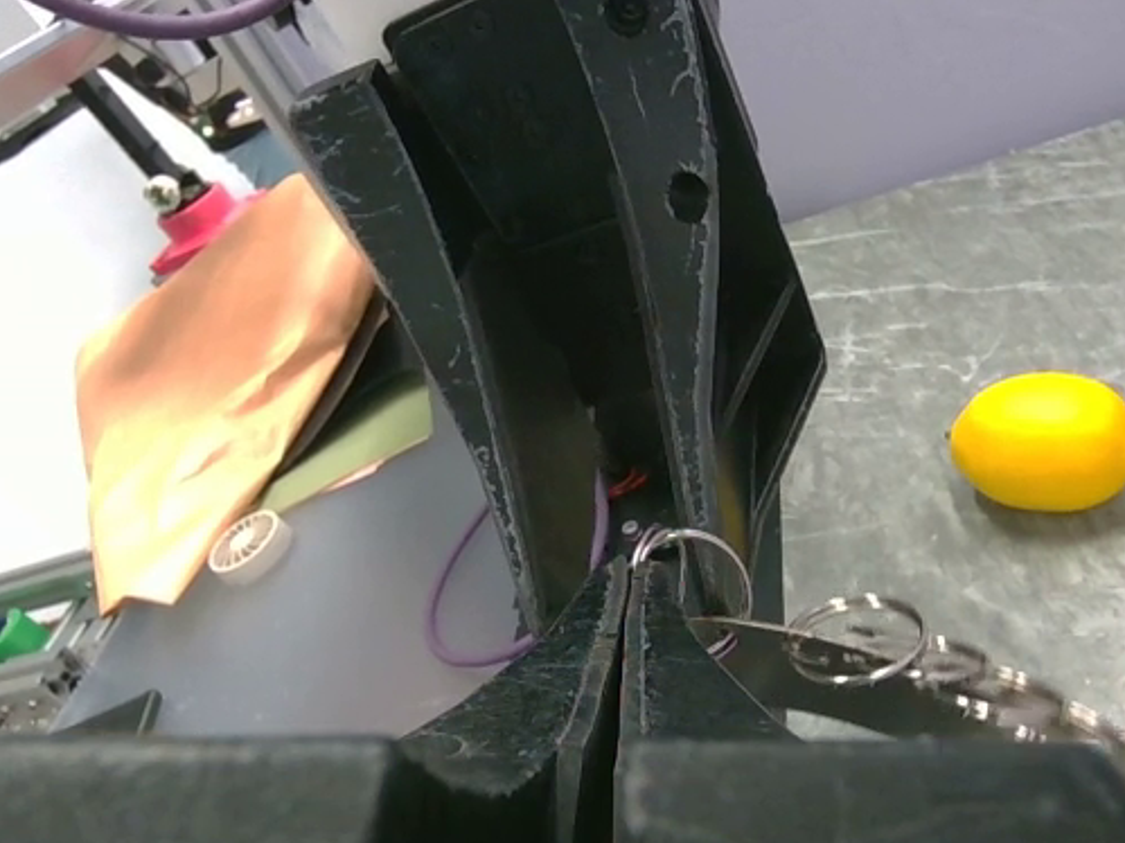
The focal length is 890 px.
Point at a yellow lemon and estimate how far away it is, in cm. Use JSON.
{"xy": [1047, 440], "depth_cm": 40.3}
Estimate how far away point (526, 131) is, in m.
0.182
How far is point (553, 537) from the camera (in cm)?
18.3
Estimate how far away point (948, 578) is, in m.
0.435
